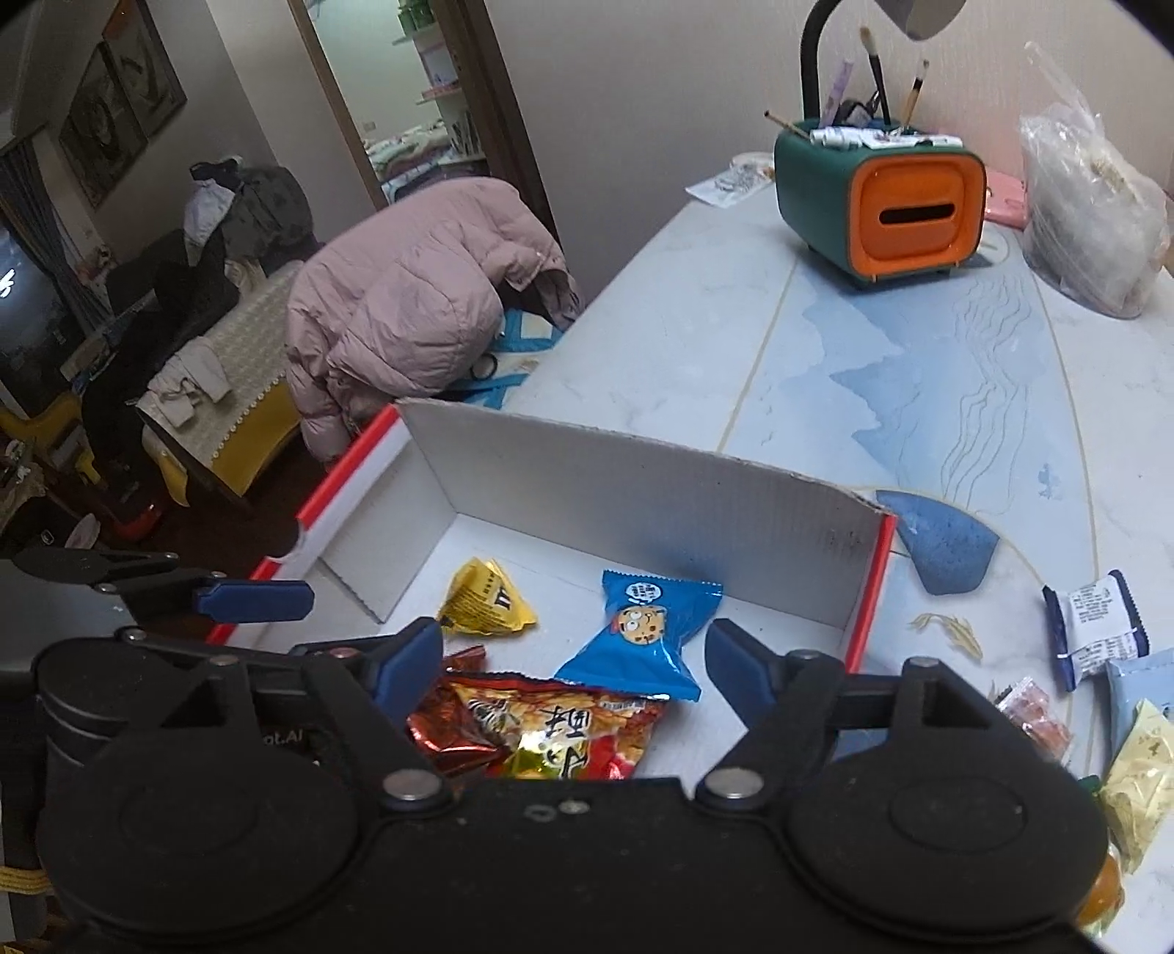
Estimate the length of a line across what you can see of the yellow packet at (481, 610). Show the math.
Real size ≈ 4.4 cm
Edge pixels: (454, 574), (499, 635)
Apparent size = sqrt((499 - 454)^2 + (635 - 574)^2) = 76 px
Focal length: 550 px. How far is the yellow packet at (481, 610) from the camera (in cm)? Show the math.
Depth = focal length * real size / apparent size = 550 * 4.4 / 76 = 31.8 cm
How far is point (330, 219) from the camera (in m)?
1.643
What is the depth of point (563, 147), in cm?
100.2
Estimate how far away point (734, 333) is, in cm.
45.4
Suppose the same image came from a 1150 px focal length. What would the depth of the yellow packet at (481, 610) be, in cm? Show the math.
Depth = focal length * real size / apparent size = 1150 * 4.4 / 76 = 66.6 cm
